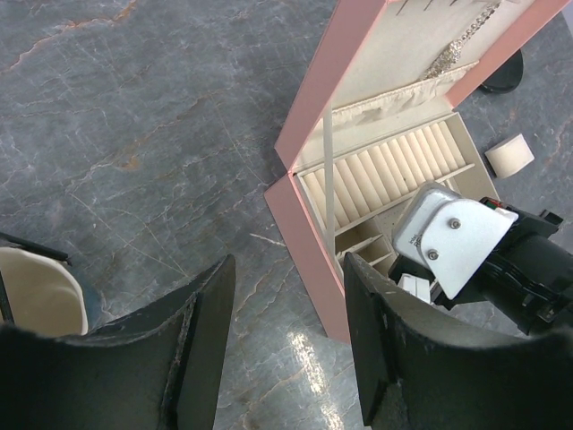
the box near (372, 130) side relative to gripper (left/right): Right.
